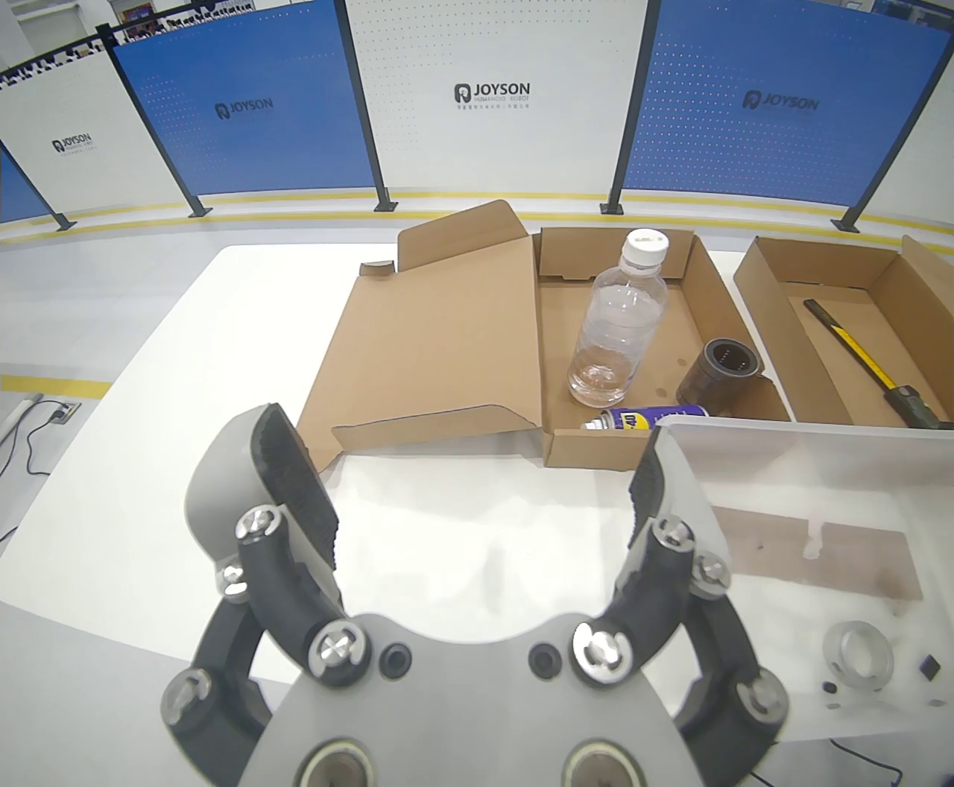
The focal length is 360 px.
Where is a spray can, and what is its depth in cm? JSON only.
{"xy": [617, 416], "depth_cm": 33.4}
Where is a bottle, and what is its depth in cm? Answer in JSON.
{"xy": [627, 304], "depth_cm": 28.2}
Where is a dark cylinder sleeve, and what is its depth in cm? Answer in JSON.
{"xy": [727, 364], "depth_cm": 35.0}
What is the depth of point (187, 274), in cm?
206.6
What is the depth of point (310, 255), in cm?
60.4
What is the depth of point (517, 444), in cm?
37.2
